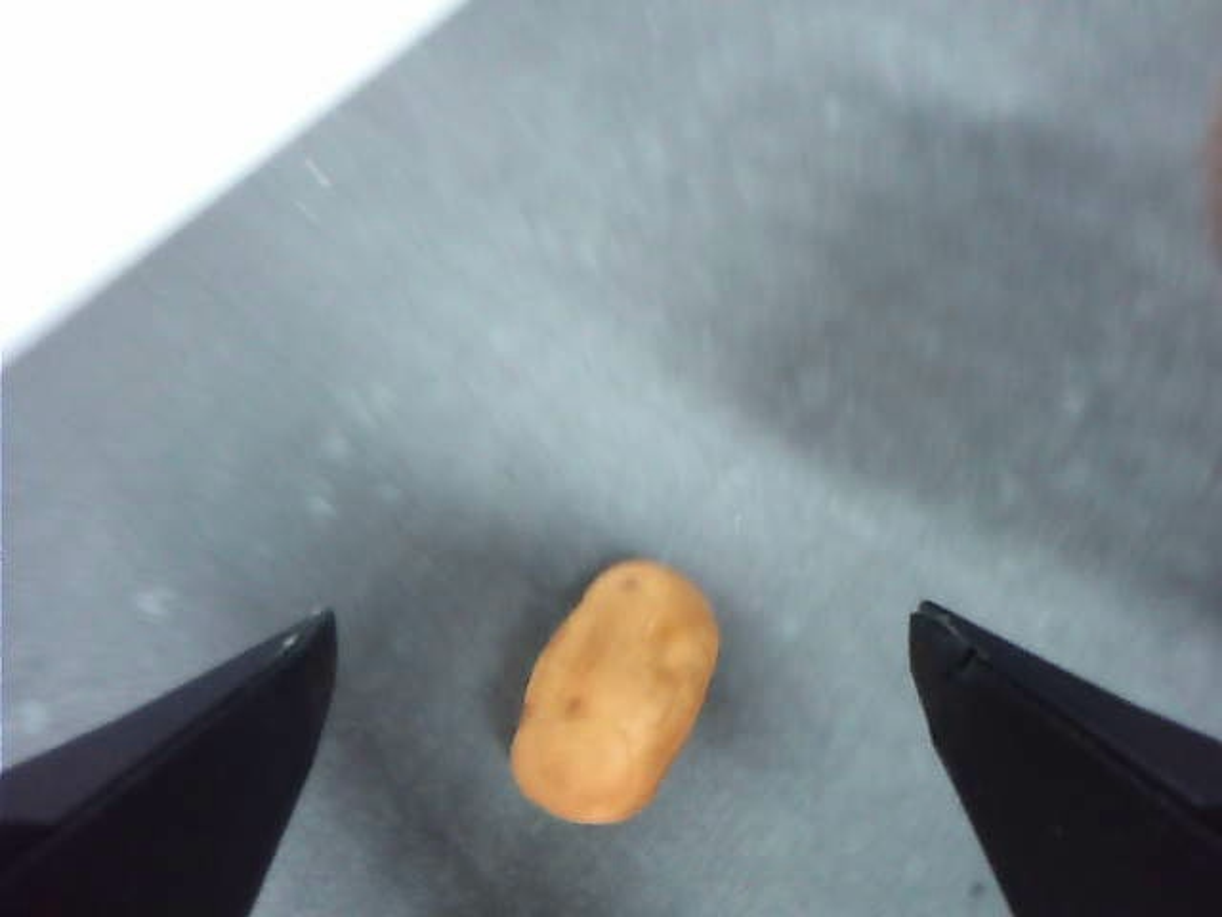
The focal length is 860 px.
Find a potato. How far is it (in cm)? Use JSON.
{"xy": [617, 686], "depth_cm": 28.8}
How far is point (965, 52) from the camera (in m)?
0.478
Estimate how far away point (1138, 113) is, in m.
0.436
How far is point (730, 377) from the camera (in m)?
0.401
